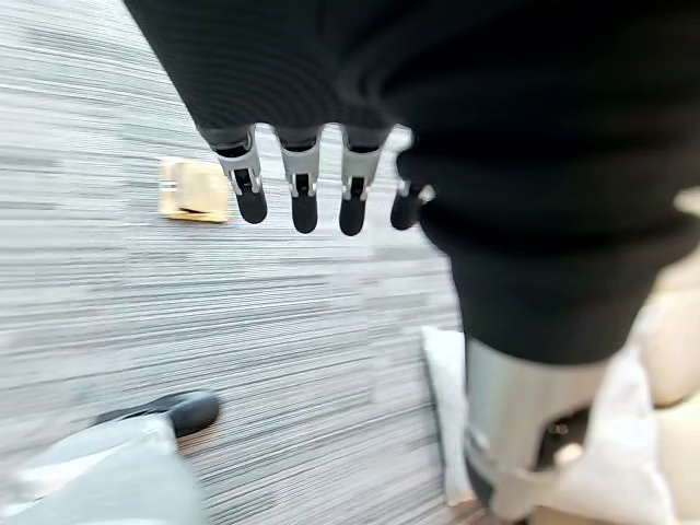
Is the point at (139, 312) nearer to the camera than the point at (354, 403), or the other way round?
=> The point at (139, 312).
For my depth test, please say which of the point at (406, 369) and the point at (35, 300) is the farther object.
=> The point at (406, 369).
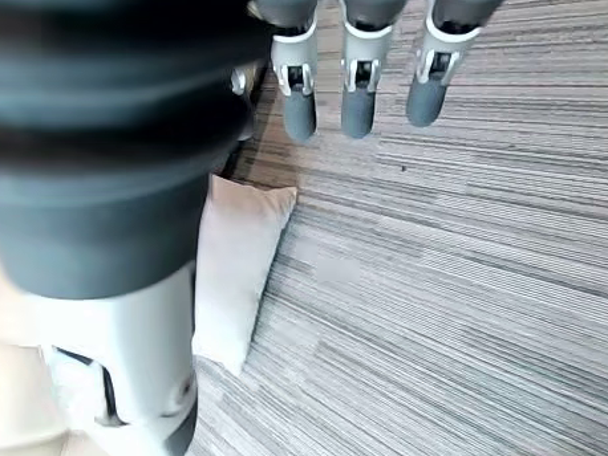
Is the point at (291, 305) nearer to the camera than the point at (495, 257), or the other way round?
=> The point at (495, 257).
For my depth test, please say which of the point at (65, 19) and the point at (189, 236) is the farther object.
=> The point at (189, 236).
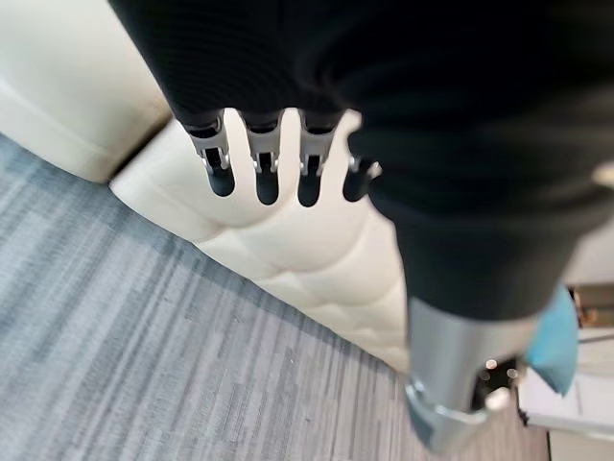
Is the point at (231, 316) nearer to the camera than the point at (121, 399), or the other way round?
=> The point at (121, 399).
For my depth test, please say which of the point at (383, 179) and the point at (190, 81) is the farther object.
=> The point at (190, 81).
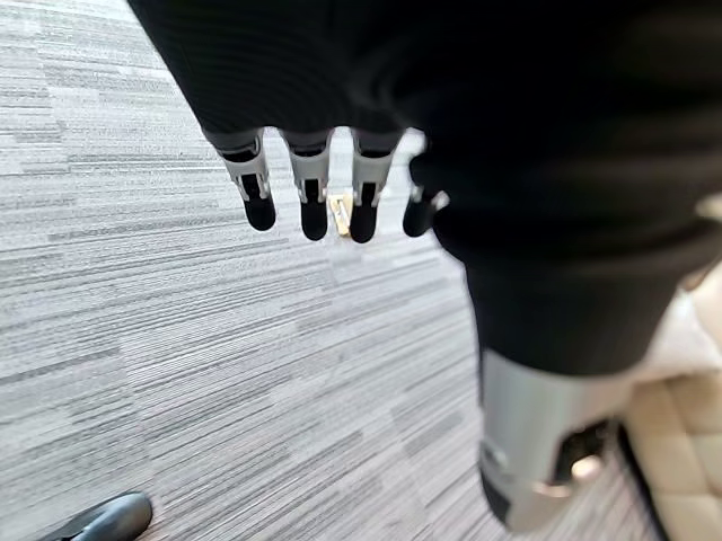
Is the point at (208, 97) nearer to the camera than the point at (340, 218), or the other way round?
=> The point at (208, 97).
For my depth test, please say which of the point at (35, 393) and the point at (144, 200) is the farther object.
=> The point at (144, 200).
